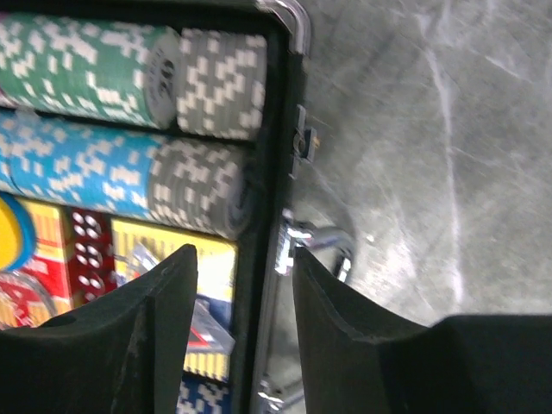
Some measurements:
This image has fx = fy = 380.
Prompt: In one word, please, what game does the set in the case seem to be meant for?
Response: Poker

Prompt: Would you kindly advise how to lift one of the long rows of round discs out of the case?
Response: Support the row at both ends and lift it slowly so that the discs don't spill.

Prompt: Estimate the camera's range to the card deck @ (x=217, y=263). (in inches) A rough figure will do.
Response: 7

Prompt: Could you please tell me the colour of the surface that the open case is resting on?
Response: Grey with pale streaks

